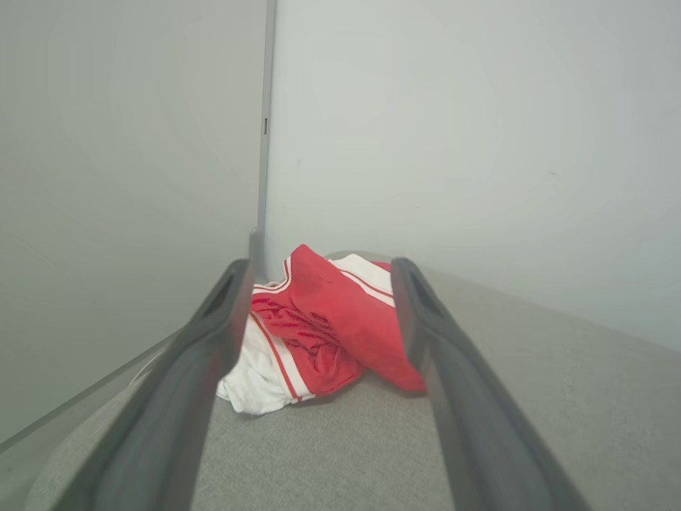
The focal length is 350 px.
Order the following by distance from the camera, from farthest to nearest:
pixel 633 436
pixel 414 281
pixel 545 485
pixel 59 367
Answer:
pixel 59 367, pixel 633 436, pixel 414 281, pixel 545 485

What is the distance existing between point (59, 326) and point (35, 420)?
17.1 centimetres

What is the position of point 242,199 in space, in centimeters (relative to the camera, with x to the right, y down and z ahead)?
(-23.8, -13.5, 82.2)

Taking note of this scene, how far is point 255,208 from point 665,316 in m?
0.85

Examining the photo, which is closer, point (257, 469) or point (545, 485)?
point (545, 485)

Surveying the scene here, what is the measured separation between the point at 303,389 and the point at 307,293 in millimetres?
87

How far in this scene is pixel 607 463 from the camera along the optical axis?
0.846ft

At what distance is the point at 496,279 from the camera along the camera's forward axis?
67.7 cm

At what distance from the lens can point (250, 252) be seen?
0.92m

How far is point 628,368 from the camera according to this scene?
1.169 ft

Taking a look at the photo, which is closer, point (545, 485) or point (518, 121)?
point (545, 485)

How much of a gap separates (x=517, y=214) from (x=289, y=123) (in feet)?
1.72

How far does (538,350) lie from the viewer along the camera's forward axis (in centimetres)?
36.9

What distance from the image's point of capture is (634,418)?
29.7cm

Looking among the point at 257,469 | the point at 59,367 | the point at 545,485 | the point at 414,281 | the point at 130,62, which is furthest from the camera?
the point at 59,367

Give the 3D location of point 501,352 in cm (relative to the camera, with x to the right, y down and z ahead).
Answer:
(16.4, 9.9, 35.9)

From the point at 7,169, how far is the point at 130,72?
220 mm

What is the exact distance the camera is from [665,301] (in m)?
0.56

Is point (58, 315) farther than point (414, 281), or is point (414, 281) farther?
point (58, 315)

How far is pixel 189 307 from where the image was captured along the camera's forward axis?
795 mm

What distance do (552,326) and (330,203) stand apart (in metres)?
0.53

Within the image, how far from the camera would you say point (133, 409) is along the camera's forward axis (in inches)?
2.39

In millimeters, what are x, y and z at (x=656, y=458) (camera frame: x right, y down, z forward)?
(246, 159, 262)
